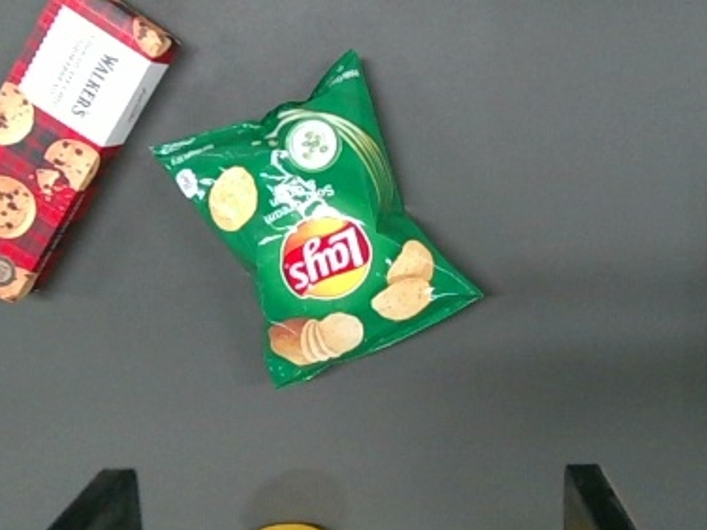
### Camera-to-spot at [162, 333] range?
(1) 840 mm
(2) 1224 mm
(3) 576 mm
(3)

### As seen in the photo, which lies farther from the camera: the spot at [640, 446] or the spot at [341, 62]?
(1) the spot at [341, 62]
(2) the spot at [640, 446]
(2)

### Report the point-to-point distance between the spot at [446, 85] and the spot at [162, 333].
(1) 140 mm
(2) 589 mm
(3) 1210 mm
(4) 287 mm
(4)

